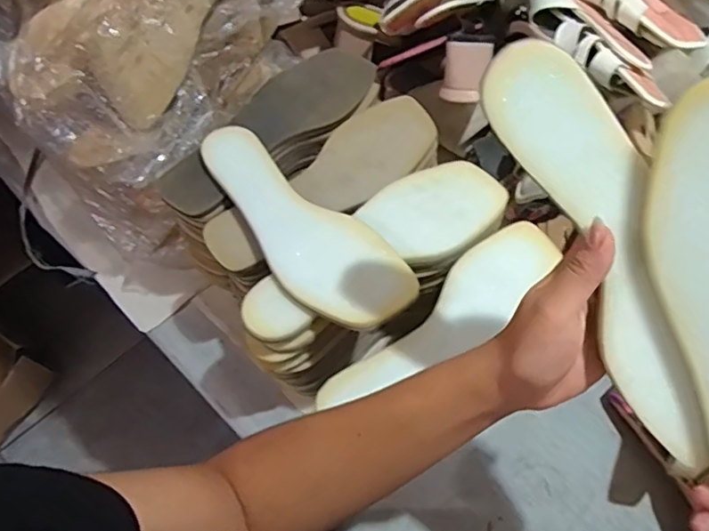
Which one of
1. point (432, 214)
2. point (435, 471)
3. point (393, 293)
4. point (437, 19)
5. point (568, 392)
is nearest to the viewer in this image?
point (568, 392)

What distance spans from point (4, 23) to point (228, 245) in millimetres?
328

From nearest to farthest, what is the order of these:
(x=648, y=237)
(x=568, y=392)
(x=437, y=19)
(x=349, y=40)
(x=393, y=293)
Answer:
1. (x=648, y=237)
2. (x=568, y=392)
3. (x=393, y=293)
4. (x=437, y=19)
5. (x=349, y=40)

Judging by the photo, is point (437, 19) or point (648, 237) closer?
point (648, 237)

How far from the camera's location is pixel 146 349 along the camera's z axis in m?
1.486

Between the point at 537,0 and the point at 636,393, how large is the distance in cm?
45.4

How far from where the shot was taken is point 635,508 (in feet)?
1.813

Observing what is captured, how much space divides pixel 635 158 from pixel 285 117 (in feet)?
1.222

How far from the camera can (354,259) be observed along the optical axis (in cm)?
47.0

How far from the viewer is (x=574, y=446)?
584mm

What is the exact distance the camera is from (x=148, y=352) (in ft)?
4.848

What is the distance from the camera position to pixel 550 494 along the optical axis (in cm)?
56.7

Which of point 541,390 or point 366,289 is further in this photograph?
point 366,289

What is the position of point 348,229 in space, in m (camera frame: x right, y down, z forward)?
(-0.002, -0.031, 0.490)

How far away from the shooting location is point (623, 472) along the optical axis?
1.863 ft

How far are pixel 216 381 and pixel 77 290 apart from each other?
1006mm

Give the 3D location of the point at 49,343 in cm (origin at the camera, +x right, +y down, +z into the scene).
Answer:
(-74.3, 19.0, 152.6)

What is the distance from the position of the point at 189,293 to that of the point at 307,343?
24.5 centimetres

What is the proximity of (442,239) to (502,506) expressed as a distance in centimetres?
27.5

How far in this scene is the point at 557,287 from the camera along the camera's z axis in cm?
27.8

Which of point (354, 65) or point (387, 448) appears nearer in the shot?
point (387, 448)

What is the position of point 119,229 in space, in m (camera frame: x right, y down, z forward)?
(-0.252, -0.041, 0.662)

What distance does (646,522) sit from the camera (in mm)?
545
